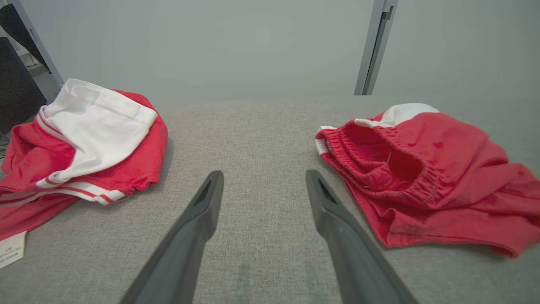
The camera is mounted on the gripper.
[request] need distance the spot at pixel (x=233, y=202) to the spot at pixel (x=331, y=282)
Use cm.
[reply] approx. 11 centimetres
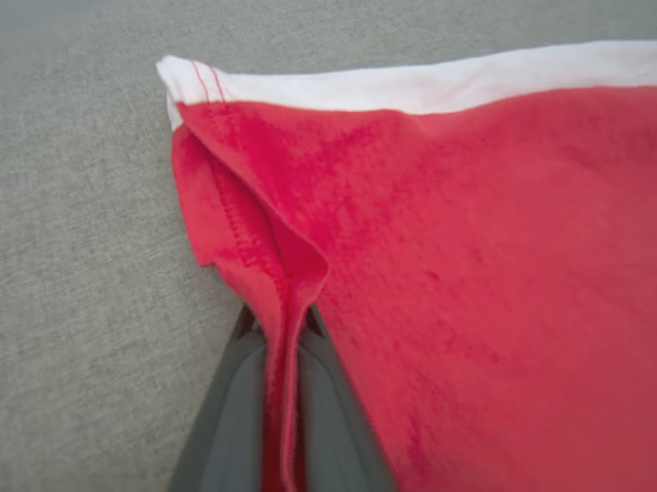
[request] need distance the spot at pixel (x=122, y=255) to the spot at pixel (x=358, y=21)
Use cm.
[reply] approx. 16 centimetres
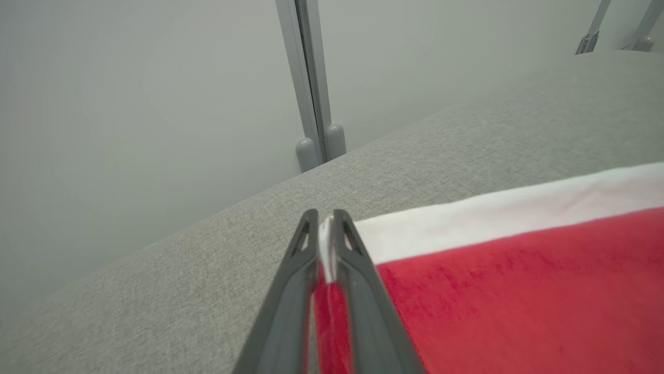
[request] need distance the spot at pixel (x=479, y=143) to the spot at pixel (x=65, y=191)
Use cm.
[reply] approx. 50 centimetres
